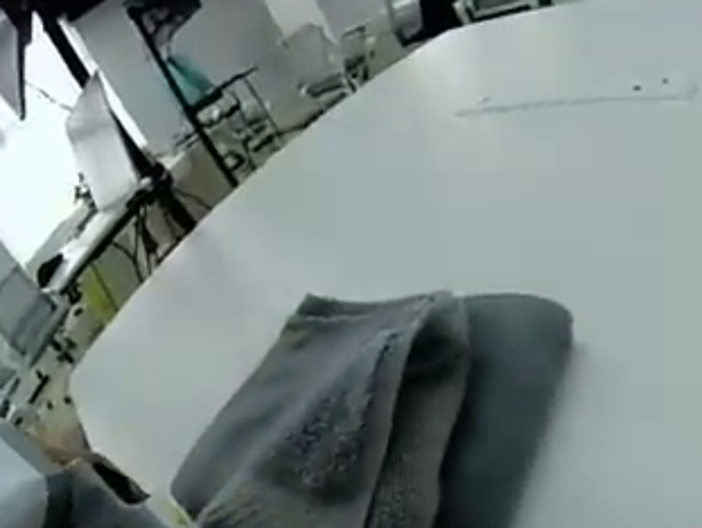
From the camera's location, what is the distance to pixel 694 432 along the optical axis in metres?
0.15

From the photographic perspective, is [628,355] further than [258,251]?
No

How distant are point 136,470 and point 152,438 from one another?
3.4 centimetres

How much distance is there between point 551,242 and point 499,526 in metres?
0.19

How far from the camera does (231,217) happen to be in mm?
751

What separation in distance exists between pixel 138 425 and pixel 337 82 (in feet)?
10.78

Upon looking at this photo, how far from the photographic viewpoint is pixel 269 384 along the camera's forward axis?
0.27m

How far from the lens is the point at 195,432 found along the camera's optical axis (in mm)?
359

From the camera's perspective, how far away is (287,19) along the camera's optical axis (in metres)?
4.29

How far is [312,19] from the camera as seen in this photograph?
411.1 centimetres

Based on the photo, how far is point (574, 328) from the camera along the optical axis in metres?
0.23

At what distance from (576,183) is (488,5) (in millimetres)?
2849

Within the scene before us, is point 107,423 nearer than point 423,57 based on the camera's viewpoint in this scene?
Yes

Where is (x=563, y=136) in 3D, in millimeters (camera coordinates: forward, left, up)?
(400, -188, 124)

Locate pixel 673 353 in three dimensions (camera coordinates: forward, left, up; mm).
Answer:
(185, -151, -39)

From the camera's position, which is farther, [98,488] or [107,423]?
[107,423]

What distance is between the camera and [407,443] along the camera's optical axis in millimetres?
162
